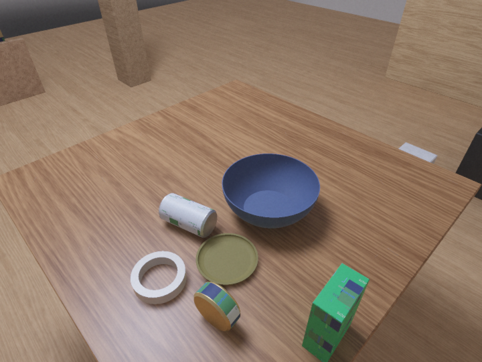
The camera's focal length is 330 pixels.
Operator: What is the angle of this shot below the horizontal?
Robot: Approx. 40°.
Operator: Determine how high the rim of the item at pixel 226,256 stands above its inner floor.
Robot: Approx. 0.3 inches.
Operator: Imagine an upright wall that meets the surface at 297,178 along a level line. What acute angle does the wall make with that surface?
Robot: Approx. 31°.
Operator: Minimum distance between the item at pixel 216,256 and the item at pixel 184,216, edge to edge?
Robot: Approx. 0.3 inches.
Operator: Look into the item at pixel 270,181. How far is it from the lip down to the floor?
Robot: Approx. 3.2 inches.
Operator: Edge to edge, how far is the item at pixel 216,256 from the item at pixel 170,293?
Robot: Approx. 0.9 inches.
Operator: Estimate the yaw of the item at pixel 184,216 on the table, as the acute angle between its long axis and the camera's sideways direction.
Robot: Approx. 29°.
